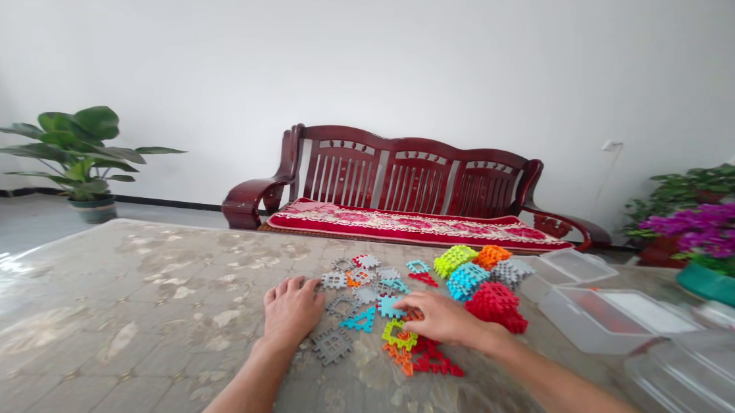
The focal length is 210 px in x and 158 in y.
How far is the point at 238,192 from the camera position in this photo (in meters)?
0.887

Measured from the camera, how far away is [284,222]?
94.9cm

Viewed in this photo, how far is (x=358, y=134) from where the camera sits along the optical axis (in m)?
1.282

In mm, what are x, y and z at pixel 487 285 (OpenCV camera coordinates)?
(230, 201, 388)

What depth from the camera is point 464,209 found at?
1.474 metres

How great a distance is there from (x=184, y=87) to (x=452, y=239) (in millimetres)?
2429

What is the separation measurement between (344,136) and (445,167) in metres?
0.721

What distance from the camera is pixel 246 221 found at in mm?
886

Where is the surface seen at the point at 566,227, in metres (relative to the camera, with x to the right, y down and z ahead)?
(1.160, 0.161, 1.151)

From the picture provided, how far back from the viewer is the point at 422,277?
1.669 ft

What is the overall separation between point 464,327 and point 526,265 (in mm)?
279

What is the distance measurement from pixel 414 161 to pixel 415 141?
165 millimetres

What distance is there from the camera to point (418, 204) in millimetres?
1429

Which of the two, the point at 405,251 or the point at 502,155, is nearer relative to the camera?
the point at 405,251

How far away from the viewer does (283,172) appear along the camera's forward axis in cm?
131.0

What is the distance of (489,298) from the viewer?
36.5 centimetres

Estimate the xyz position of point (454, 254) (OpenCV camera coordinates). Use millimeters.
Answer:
(215, 159, 504)

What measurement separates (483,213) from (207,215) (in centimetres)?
223.4

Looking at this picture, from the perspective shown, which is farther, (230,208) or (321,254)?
(230,208)

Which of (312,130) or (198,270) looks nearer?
(198,270)

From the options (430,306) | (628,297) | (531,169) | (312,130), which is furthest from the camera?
(531,169)

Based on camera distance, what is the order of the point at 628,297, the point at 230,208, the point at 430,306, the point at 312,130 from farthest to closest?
the point at 312,130
the point at 230,208
the point at 628,297
the point at 430,306

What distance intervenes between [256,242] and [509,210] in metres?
1.631
